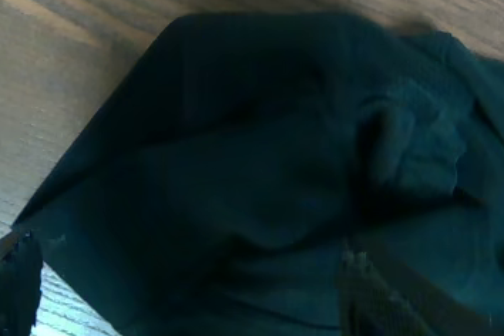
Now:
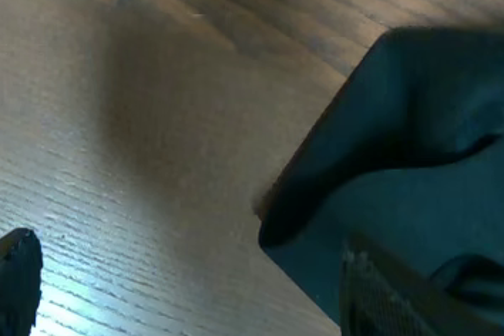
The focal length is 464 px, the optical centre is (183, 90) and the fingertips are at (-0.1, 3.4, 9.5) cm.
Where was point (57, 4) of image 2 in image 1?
[53, 51]
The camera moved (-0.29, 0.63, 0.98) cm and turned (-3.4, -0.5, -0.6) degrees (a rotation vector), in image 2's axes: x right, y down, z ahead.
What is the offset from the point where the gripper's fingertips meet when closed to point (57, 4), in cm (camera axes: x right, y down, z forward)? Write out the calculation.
In image 1: (53, 51)
Lens distortion: small
Corrected for the turn = (53, 51) rotated by (3.4, 0.5, 0.6) degrees = (57, 22)
Shift in y = 22 - 4 = 18 px
Pixels from centre = 22 - 90 = -68 px
Depth = (focal length * move down - pixels from centre * move ahead) / shift = (464 * 0.63 - (-68) * 0.98) / 18 = (292.32 - (-66.64)) / 18 = 358.96 / 18 = 19.9 cm
Right of the camera = (x - centre x) * depth / focal length = (57 - 183) * 19.9 / 464 = -5.4 cm
Down from the camera = (y - centre y) * depth / focal length = (4 - 90) * 19.9 / 464 = -3.7 cm
Offset = (right, down, depth) - fingertips = (-5.4, -3.7, 19.9) - (-0.1, 3.4, 9.5) = (-5.3, -7.1, 10.4) cm
If I closed now, would that point be between the fingertips? no
